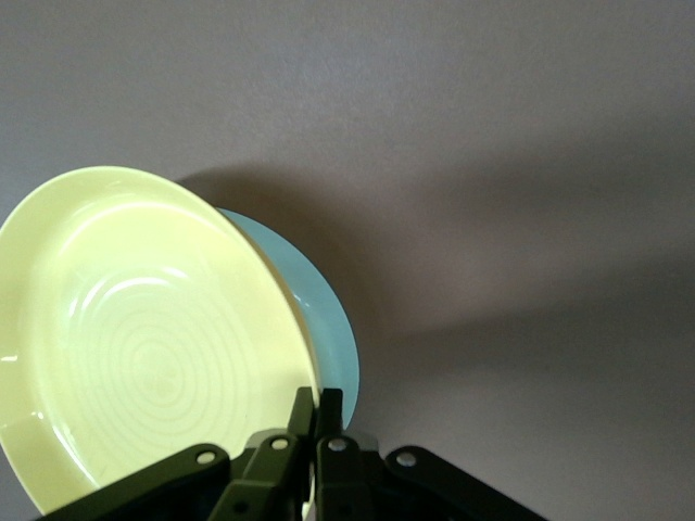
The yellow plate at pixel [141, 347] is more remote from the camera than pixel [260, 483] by 10.3 centimetres.
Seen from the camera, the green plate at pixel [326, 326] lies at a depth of 22.0 centimetres.
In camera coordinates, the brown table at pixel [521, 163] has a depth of 18.1 centimetres.
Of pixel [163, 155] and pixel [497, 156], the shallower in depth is pixel [497, 156].
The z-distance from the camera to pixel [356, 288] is 21.5 centimetres.
